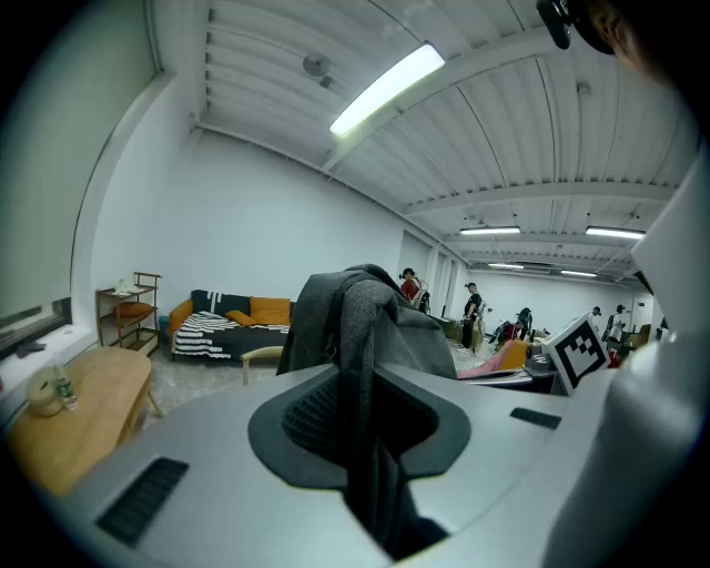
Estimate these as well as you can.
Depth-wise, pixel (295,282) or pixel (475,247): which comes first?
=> pixel (295,282)
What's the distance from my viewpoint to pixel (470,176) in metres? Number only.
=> 2.55
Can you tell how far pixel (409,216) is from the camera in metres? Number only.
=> 4.50
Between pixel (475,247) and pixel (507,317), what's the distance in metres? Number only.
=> 3.44
